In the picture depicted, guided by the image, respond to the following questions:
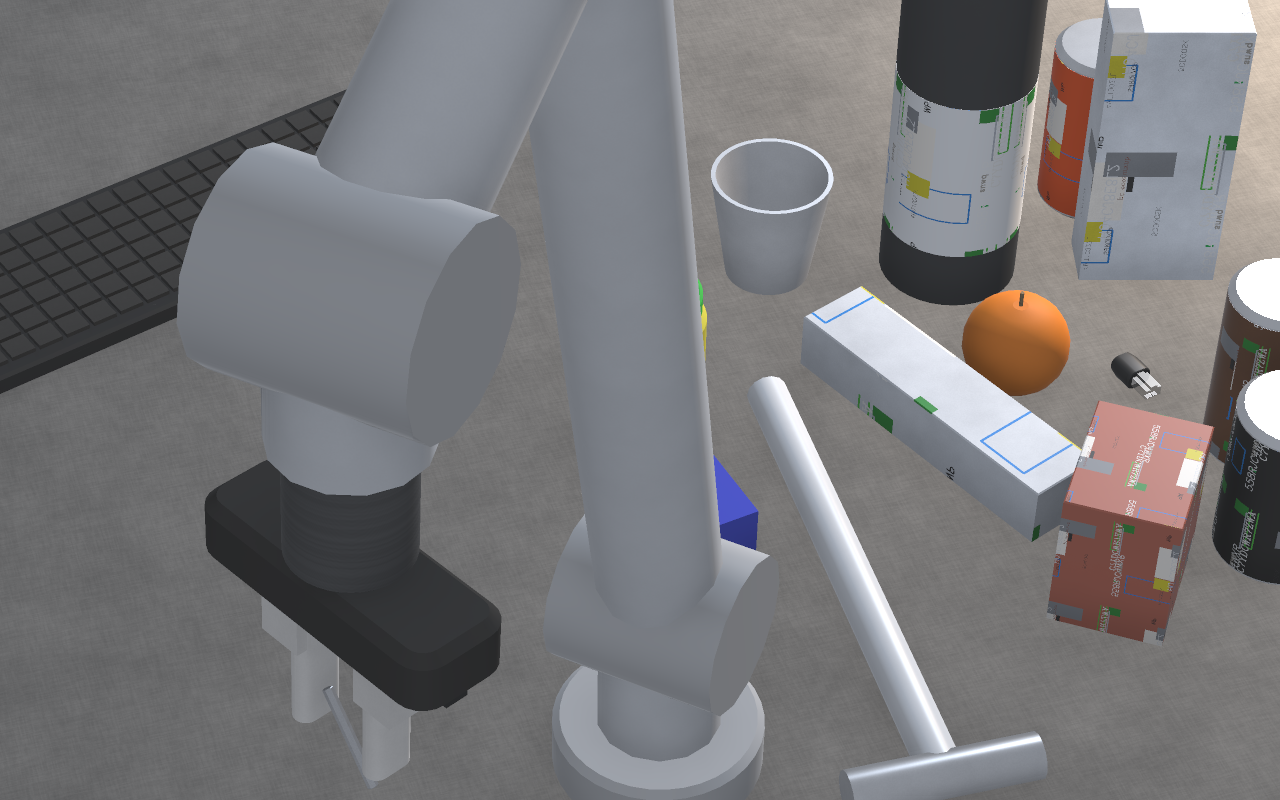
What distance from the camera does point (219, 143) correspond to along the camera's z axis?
84.04 inches

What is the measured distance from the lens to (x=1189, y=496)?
178.1 cm

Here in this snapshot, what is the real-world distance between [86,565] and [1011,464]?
543mm

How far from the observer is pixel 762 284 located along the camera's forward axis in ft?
6.700

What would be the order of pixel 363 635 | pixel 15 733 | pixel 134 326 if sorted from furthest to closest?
pixel 134 326
pixel 15 733
pixel 363 635

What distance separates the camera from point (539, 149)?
53.78 inches

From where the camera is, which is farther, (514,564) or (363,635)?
(514,564)

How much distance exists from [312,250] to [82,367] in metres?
0.877

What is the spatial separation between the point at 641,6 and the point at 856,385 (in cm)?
70.2

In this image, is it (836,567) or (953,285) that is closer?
(836,567)

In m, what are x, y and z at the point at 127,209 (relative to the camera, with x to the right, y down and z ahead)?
(-0.333, -0.124, 2.080)

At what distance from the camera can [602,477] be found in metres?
1.538

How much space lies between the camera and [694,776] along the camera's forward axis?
1698 millimetres

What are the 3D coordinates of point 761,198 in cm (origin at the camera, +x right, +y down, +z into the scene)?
(7.9, -13.0, 206.8)

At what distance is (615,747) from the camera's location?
171.2cm

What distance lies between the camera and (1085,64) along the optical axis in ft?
6.679

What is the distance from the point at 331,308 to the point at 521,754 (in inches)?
26.03
